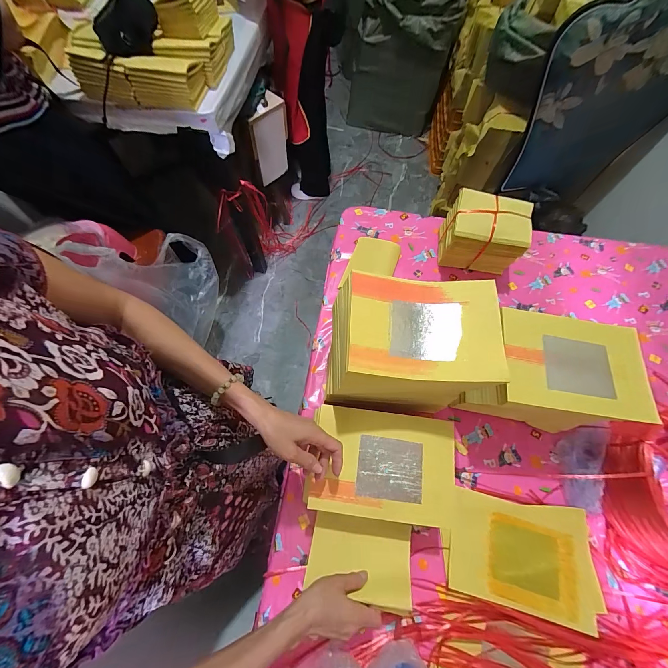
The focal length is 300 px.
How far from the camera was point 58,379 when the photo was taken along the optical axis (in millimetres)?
194

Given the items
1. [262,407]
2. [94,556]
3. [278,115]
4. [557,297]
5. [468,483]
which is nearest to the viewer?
[94,556]

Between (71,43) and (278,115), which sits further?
(278,115)

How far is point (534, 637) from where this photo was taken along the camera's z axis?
47.9 centimetres

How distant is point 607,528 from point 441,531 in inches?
12.05

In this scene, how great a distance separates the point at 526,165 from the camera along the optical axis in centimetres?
122.0

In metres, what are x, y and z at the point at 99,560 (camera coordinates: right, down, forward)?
(-0.149, 0.144, 0.192)

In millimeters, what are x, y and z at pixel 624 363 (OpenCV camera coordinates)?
(462, 47, 479)

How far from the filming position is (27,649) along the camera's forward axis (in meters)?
0.15

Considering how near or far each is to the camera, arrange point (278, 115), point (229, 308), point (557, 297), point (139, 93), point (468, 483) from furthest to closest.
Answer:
point (229, 308) > point (278, 115) > point (139, 93) > point (557, 297) > point (468, 483)

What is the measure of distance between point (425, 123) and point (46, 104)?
1809 mm

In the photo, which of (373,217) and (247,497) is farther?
(373,217)

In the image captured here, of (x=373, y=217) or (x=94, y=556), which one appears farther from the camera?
(x=373, y=217)

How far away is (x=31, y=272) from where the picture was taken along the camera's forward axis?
24.6cm

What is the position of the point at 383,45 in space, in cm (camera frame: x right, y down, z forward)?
(26.0, -153.0, 159.8)

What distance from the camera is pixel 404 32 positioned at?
4.847 feet

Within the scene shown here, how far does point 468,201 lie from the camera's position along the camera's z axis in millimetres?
667

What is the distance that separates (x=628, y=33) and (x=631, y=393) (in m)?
1.00

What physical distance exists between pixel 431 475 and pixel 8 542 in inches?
19.43

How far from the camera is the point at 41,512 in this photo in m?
0.17

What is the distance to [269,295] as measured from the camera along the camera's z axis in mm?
1560

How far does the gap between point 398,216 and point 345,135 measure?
1.57 m

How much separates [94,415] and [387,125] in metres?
2.23
